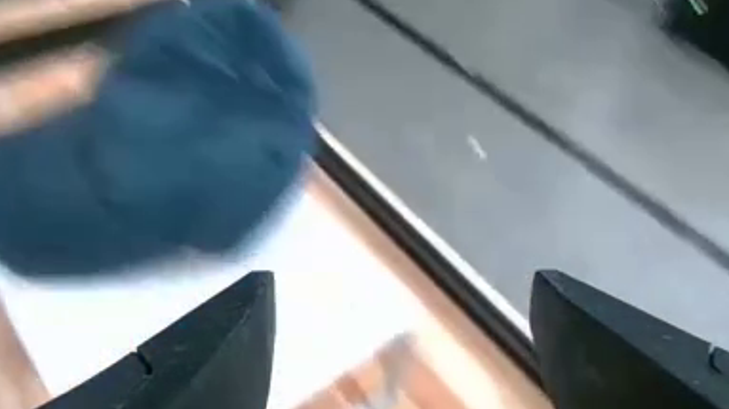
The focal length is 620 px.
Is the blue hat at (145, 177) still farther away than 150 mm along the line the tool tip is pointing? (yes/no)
Yes

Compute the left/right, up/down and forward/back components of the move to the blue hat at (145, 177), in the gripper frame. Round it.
Left: 6 in, down: 3 in, forward: 11 in

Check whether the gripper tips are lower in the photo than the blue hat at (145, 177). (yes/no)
Yes

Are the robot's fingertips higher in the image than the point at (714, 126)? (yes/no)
No

